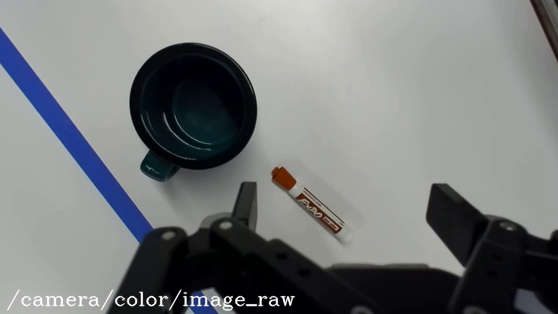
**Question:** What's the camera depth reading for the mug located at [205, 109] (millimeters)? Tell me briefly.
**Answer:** About 340 millimeters from the camera.

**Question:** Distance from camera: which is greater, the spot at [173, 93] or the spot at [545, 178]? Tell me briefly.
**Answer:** The more distant is the spot at [545, 178].

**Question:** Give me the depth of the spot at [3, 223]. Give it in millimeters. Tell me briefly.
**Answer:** It's 364 millimeters away.

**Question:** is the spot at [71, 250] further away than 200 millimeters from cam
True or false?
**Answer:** true

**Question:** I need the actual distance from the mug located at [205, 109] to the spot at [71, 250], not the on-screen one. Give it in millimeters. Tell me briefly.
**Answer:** Best guess: 230 millimeters.

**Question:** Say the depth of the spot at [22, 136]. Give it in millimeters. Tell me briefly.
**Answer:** It's about 349 millimeters away.

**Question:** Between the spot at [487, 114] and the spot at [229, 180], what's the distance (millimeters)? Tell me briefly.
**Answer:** ~308 millimeters

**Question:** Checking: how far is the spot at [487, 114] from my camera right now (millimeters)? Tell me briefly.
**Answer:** 371 millimeters from the camera.

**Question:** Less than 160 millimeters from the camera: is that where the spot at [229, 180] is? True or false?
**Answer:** false

